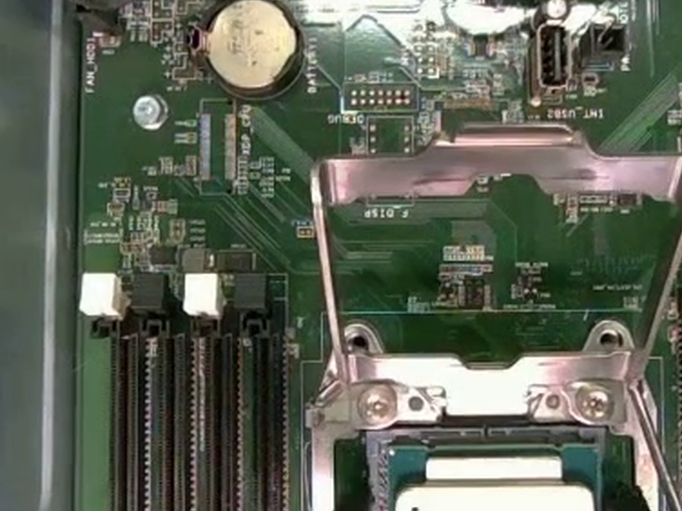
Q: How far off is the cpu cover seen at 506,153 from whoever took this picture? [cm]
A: 15.6 cm
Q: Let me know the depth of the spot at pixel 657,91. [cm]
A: 15.3 cm
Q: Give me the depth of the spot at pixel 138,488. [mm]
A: 164 mm
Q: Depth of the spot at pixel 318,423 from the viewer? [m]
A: 0.160 m
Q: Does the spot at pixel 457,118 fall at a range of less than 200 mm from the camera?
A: yes
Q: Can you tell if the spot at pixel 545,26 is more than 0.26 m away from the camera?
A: no
